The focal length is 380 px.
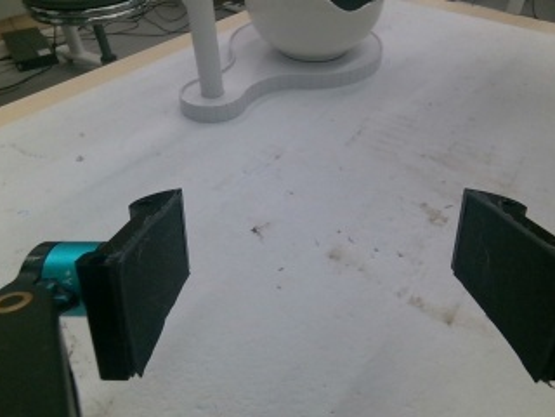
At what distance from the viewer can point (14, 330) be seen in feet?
0.195

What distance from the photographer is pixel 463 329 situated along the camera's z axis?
188 millimetres

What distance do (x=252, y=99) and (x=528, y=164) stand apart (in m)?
0.234

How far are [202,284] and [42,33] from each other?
2366 millimetres

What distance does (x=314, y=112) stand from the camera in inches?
13.23

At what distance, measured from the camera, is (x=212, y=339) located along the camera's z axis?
18.6 cm

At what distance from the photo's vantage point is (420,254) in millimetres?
222

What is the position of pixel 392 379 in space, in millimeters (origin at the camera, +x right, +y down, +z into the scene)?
(53, 79, 171)

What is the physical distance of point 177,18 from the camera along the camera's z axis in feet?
7.381

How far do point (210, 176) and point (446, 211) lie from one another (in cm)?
16.5

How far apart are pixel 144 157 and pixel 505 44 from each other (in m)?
0.441

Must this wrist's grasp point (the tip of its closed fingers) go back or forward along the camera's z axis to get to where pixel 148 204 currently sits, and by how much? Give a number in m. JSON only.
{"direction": "back", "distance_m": 0.018}

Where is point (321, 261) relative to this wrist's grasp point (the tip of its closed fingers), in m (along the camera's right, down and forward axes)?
(0.013, 0.023, 0.106)

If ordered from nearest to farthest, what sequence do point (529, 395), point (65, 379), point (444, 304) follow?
point (65, 379) < point (529, 395) < point (444, 304)

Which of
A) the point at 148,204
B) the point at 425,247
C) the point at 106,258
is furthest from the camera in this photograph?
the point at 425,247

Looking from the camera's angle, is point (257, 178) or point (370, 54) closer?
point (257, 178)

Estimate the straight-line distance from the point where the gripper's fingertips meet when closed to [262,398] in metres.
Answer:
0.095

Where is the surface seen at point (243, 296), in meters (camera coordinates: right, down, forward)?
(-0.018, 0.047, 0.203)

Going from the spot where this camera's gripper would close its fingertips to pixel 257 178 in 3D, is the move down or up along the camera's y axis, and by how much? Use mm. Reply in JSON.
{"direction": "up", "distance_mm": 29}

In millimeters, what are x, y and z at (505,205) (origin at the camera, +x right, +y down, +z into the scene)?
(57, -1, 93)

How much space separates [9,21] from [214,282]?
2489 mm

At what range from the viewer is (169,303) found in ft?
0.303

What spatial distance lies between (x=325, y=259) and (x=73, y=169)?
0.197 m

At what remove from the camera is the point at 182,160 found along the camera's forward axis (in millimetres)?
287

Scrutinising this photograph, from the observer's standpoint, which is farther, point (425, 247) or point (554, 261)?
point (425, 247)

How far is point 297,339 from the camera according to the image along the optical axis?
7.29 inches

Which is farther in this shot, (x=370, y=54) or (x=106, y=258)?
(x=370, y=54)
